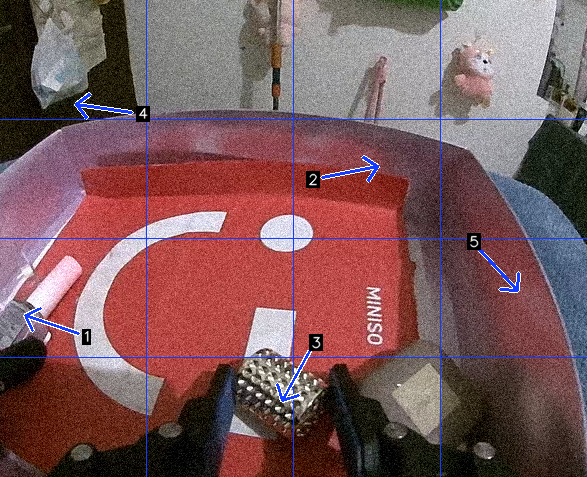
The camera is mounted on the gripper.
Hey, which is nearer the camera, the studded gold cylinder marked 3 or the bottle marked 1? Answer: the studded gold cylinder
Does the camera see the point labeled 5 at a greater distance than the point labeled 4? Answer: no
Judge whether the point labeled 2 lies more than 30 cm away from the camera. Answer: no
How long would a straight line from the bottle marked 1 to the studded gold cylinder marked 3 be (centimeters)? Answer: 14.4 cm
